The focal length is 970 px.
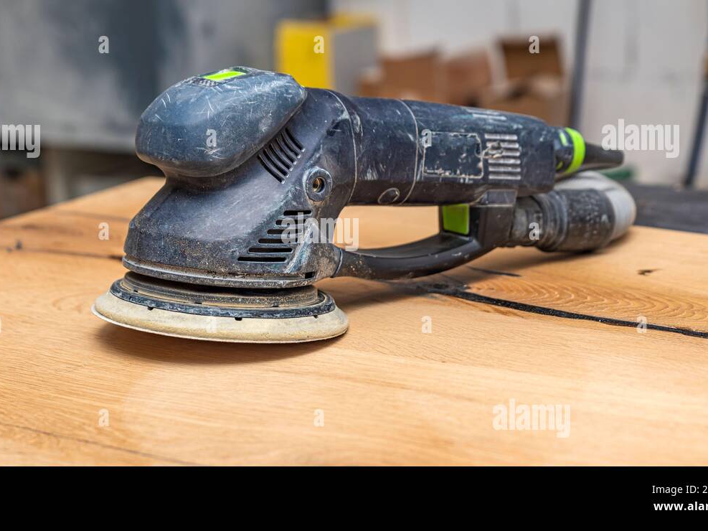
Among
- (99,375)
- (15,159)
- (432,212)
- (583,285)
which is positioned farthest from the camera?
(15,159)

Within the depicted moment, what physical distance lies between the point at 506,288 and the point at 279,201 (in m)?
0.34

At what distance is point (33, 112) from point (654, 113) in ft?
5.14

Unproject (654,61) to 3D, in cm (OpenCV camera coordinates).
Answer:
(72, -49, 234)

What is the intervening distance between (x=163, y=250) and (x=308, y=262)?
0.13 metres

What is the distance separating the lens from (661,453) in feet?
2.36

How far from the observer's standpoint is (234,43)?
94.1 inches

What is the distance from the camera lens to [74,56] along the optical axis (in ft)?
7.77

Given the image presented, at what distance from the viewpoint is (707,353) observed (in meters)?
0.91

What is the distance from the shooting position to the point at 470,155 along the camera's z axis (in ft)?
3.38

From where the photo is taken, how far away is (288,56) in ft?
7.66

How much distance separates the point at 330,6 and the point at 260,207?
193cm

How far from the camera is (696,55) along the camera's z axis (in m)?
2.29

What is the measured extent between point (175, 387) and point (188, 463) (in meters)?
0.14

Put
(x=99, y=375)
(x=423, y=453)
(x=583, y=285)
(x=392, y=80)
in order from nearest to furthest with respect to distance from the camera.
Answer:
(x=423, y=453) → (x=99, y=375) → (x=583, y=285) → (x=392, y=80)

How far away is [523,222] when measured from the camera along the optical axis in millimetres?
1122

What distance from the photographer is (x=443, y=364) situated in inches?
34.7

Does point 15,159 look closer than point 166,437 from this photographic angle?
No

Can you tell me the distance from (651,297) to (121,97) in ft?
5.33

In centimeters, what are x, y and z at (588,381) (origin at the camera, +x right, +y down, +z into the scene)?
(20, 10, 85)

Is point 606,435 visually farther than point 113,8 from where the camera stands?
No

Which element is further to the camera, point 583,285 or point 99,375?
point 583,285

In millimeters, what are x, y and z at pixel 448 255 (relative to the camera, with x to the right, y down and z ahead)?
(104, -11, 1071)
